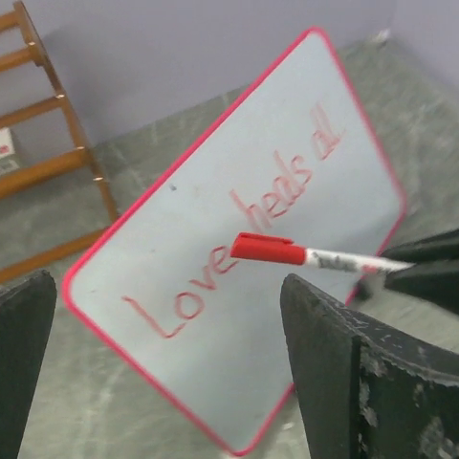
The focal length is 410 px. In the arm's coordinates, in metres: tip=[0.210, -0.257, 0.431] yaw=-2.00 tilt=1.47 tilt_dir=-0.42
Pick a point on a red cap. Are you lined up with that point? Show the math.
Red cap: pixel (259, 248)
Where the gripper would land if lowered straight down: (210, 426)
Error right in the image ~ 0.041 m
Error up in the image ~ 0.051 m
Image right, in the arm's axes = (cos(yaw), sin(yaw)) = (cos(-2.00), sin(-2.00)) = (-0.416, -0.909)
Image up, in the arm's axes = (-sin(yaw), cos(yaw)) = (0.909, -0.416)
Move = error right * image right + error up * image up = 0.041 * (-0.416, -0.909) + 0.051 * (0.909, -0.416) = (0.029, -0.058) m
Target = tip + move = (0.210, -0.257) + (0.029, -0.058) = (0.239, -0.315) m
Length of the move = sqrt(0.029**2 + (-0.058)**2) = 0.065 m
Lined up (within 0.02 m)? 0.065 >= 0.02, so no
